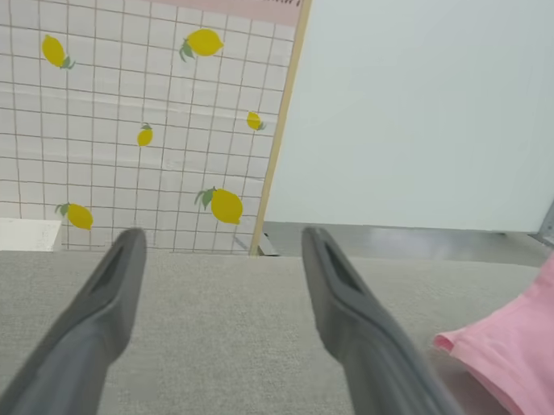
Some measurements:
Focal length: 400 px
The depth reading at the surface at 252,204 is ninety-four centimetres.
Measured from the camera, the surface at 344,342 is eight centimetres away.
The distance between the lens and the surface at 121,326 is eight centimetres.
